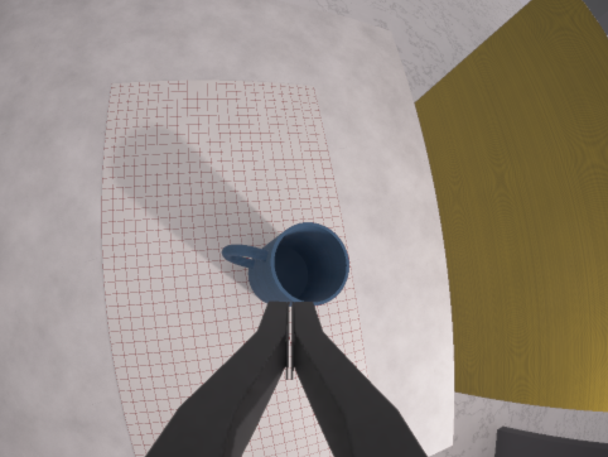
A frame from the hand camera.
In the wrist view, the vertical jog that puts the tool tip in line with pixel [24, 381] is 5.5 inches down.
Viewed through the wrist-mounted camera, pixel [416, 424] is displaced vertically from the gripper's boresight by 10.4 inches down.
Distance from the claw tips to the mug near [297, 265] is estimated at 8.6 inches.
Measured from the fingertips, pixel [197, 95] is 13.4 inches away.
For the fingertips to be even with pixel [416, 424], the arm must advance 7.4 inches.
With respect to the fingers, pixel [24, 381] is located on the left.
